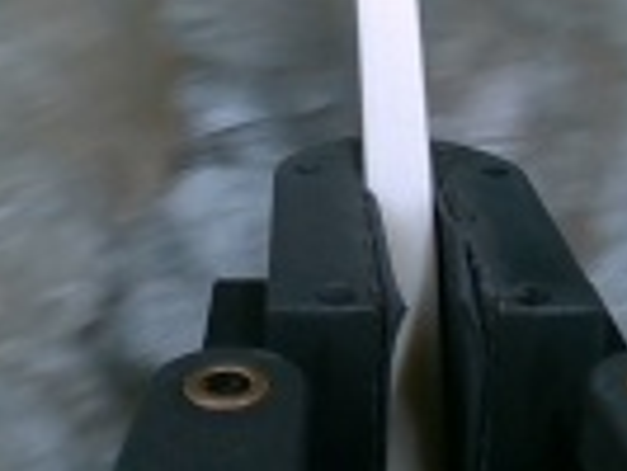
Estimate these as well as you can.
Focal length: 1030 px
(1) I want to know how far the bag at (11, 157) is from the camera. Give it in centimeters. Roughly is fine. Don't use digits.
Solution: Twenty-two centimetres.
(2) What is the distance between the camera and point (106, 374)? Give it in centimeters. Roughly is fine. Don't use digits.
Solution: Twenty-one centimetres.
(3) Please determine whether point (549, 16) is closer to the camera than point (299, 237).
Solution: No.
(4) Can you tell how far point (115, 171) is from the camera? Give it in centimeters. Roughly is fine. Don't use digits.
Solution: Twenty-four centimetres.
